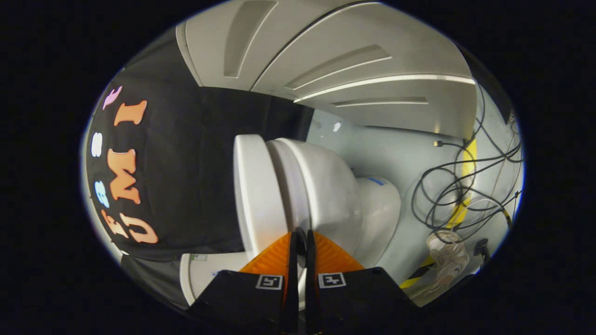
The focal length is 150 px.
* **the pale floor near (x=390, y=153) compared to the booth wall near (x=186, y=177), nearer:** the pale floor
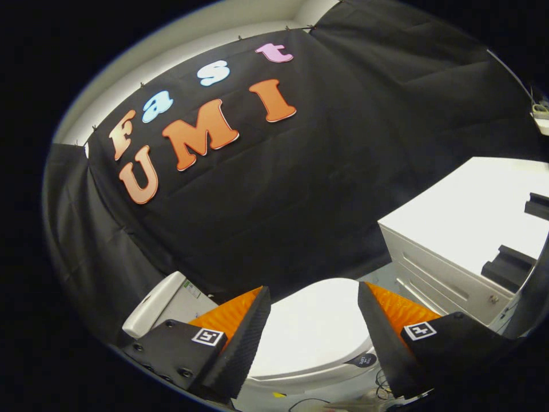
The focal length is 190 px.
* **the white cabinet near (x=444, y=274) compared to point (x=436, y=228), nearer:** the white cabinet near (x=444, y=274)
